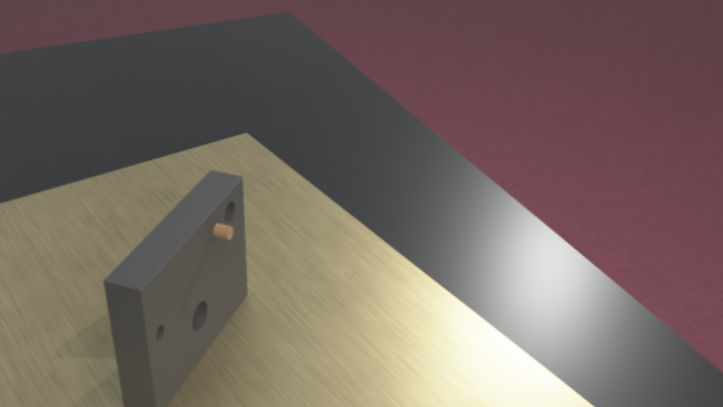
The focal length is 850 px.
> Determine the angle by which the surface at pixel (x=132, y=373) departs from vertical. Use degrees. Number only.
0
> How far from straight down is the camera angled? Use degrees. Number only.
58
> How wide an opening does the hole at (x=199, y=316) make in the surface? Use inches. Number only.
0.8
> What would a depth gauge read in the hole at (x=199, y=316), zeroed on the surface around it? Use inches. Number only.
0.2
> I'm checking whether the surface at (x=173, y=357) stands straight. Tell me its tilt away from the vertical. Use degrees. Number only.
0
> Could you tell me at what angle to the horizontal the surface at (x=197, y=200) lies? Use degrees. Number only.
0
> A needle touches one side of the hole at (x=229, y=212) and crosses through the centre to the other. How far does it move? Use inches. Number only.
0.6
